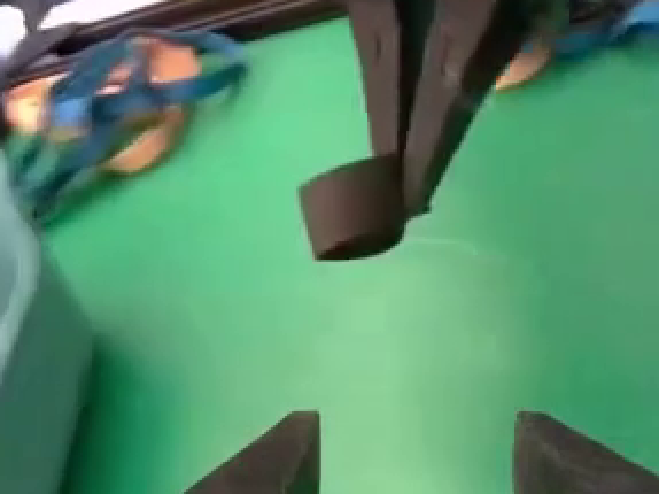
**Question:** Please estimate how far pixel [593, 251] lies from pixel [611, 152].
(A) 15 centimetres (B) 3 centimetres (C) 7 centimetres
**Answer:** (C) 7 centimetres

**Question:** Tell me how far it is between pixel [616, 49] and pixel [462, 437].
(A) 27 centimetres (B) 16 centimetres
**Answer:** (A) 27 centimetres

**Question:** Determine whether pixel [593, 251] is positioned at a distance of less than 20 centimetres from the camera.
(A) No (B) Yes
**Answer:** (A) No

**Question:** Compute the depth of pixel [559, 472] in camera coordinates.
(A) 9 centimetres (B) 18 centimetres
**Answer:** (A) 9 centimetres

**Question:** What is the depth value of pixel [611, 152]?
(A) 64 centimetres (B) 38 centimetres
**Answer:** (B) 38 centimetres

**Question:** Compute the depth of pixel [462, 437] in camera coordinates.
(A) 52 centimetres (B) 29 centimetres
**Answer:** (B) 29 centimetres

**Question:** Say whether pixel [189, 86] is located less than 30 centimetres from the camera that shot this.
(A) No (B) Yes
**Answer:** (A) No

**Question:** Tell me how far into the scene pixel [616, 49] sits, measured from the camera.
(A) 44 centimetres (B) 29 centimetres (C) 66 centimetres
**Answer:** (A) 44 centimetres

